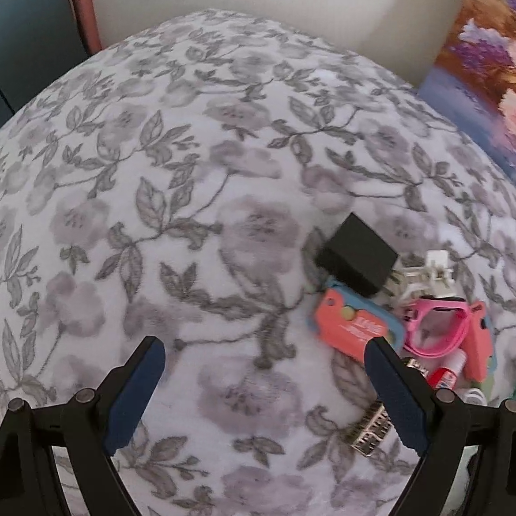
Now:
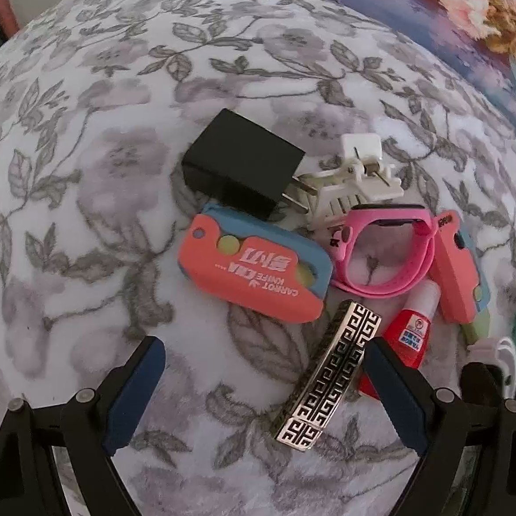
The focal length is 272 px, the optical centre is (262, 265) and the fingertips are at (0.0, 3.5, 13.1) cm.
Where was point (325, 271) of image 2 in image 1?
[400, 337]
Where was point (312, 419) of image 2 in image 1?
[377, 434]
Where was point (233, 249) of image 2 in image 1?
[350, 316]
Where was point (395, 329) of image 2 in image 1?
[434, 379]
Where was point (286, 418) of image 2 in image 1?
[361, 431]
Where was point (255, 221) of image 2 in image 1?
[361, 298]
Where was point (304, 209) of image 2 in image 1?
[391, 293]
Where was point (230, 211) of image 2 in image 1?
[347, 288]
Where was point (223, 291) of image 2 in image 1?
[339, 344]
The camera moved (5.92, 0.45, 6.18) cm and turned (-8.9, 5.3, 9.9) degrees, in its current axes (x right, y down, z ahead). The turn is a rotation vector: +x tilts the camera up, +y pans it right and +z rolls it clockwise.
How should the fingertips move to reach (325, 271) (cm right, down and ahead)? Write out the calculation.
Same point in image 1: (400, 337)
Lens distortion: too large to triangulate
Estimated depth: about 12.5 cm
Right of the camera = (x - centre x) * depth / focal length = (325 - 262) * 12.5 / 272 = 2.9 cm
Down from the camera = (y - centre y) * depth / focal length = (271 - 265) * 12.5 / 272 = 0.3 cm
Offset = (right, down, depth) - fingertips = (2.9, 0.3, 12.5) - (0.0, 3.5, 13.1) = (2.9, -3.2, -0.6) cm
Would the fingertips close on that exact spot? no
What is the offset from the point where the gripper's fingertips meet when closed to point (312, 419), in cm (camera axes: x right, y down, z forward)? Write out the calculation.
Same point in image 1: (377, 434)
Lens distortion: too large to triangulate
Estimated depth: about 11.4 cm
Right of the camera: about 2.4 cm
Down from the camera: about 7.4 cm
Offset = (right, down, depth) - fingertips = (2.4, 7.4, 11.4) - (0.0, 3.5, 13.1) = (2.4, 3.9, -1.7) cm
Would the fingertips close on that exact spot? no
